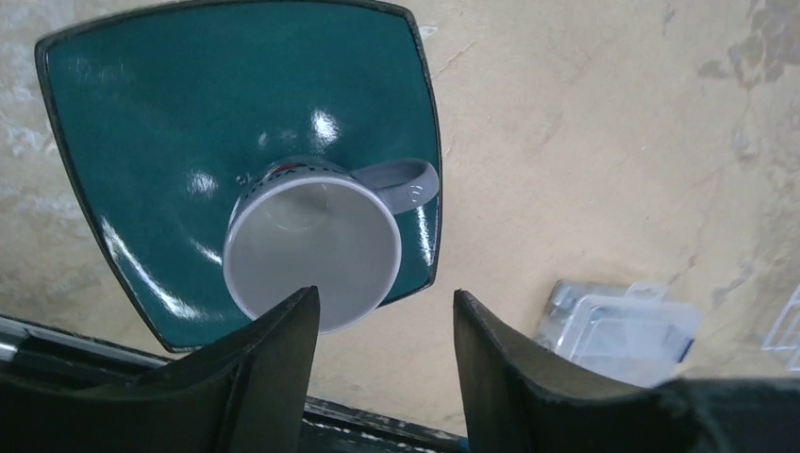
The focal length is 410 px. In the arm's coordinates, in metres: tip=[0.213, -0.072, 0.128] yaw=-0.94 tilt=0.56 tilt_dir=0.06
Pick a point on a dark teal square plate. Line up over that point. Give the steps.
Dark teal square plate: at (142, 142)
Where the gripper would land: (357, 246)
Gap right in the image ≈ -0.091 m
Gap up in the image ≈ 0.044 m
Image right, in the arm's axes = (cos(yaw), sin(yaw)) = (cos(-0.94), sin(-0.94)) = (0.590, -0.808)
Image up, in the arm's axes = (-sin(yaw), cos(yaw)) = (0.808, 0.590)
Move = gap right × image right + gap up × image up = -0.091 × (0.590, -0.808) + 0.044 × (0.808, 0.590) = (-0.018, 0.099) m
New position = tip + move = (0.213, -0.072) + (-0.018, 0.099) = (0.195, 0.027) m
Length of the move = √((-0.018)² + 0.099²) = 0.101 m
Lined up to begin with (within 0.02 m)? 0.101 ≥ 0.02, so no
